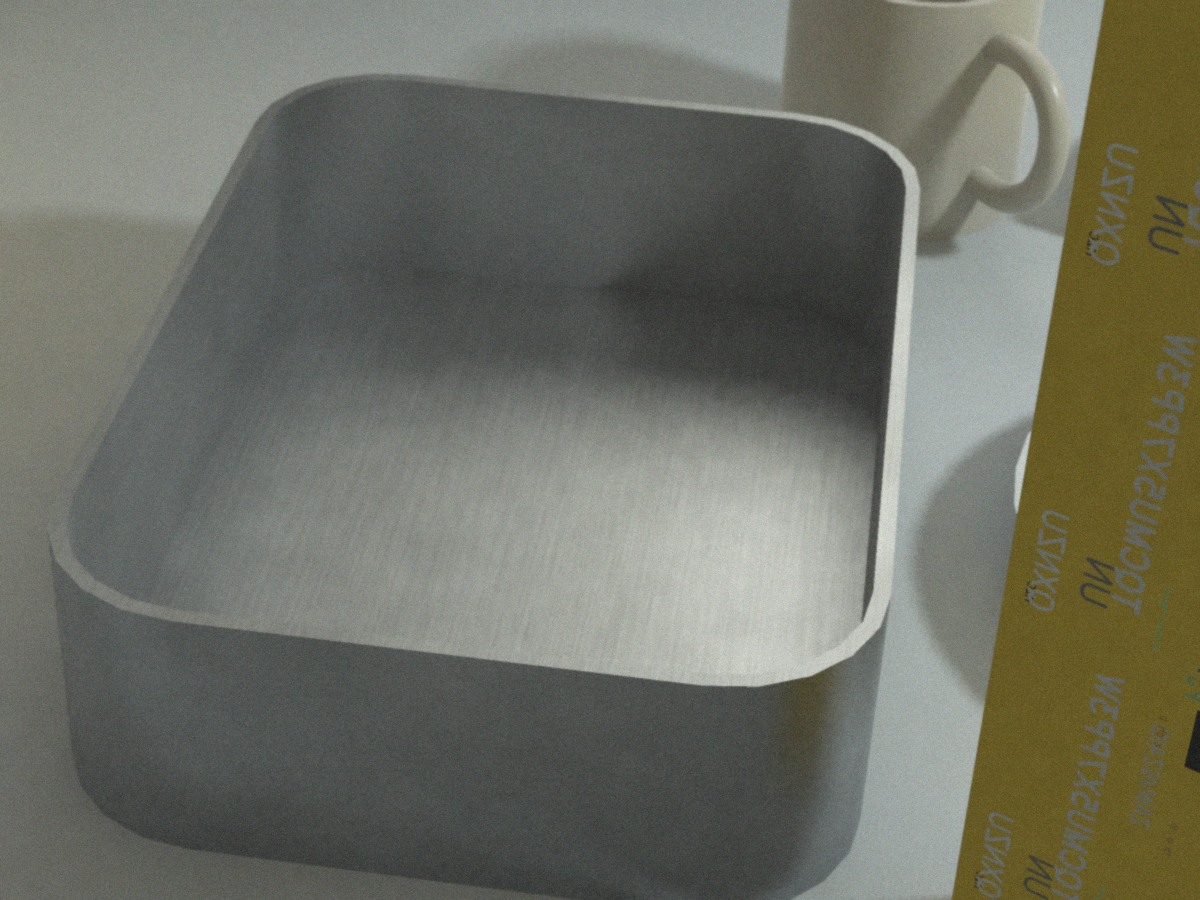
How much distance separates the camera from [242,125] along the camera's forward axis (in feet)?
2.896

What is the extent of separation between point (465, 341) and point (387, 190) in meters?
0.057

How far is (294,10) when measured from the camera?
0.958 meters

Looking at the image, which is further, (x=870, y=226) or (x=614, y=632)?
(x=870, y=226)

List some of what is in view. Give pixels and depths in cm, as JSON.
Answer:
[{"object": "bin", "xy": [508, 479], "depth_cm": 71.4}]

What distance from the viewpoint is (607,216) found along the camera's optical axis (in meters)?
0.783

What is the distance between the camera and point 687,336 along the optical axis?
77.8 cm

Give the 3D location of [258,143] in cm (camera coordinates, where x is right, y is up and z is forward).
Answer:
(-9.9, 8.9, 73.0)

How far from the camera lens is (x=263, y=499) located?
701 millimetres

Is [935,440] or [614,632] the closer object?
[614,632]

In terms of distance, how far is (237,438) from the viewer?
725mm

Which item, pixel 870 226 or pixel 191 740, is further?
pixel 870 226

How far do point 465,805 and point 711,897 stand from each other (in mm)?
61

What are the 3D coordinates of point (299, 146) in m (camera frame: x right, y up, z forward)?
(-0.091, 0.092, 0.762)

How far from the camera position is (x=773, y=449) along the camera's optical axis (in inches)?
28.76

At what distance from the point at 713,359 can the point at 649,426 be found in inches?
1.65

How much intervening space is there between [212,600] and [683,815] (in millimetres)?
163

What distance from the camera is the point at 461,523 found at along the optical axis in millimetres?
696
